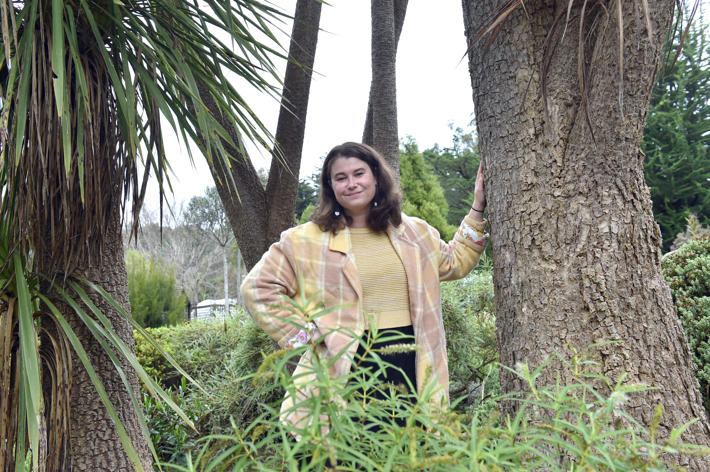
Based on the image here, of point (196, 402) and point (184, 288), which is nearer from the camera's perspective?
point (196, 402)

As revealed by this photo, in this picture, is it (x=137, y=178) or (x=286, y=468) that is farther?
(x=137, y=178)

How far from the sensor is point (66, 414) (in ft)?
6.24

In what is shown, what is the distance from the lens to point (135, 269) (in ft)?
31.8

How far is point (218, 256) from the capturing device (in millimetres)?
20953

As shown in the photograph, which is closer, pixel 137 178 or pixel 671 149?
pixel 137 178

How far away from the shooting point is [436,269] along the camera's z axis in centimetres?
209

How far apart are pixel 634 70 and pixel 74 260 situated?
2.35 meters

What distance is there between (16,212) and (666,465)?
8.21ft

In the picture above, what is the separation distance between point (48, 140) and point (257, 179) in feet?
4.70

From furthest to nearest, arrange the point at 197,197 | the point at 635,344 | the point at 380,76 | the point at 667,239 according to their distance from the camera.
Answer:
1. the point at 197,197
2. the point at 667,239
3. the point at 380,76
4. the point at 635,344

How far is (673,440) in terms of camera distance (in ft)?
1.80

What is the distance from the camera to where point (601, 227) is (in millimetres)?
1574

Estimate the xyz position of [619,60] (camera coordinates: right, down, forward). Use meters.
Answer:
(0.82, -0.54, 1.48)

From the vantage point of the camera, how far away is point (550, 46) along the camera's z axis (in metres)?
1.68

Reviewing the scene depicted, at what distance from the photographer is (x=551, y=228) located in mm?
1633

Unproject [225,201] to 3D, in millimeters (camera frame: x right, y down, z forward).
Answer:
(-839, -223, 3104)

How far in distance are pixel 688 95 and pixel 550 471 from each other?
16758 millimetres

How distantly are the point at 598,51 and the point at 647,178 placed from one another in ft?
46.0

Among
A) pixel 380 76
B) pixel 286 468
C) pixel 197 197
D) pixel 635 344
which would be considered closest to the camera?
pixel 286 468

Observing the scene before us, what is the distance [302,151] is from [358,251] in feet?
4.90

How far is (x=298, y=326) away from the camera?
0.52 metres

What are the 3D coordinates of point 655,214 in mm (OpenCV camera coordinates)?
(8460, -619, 13508)
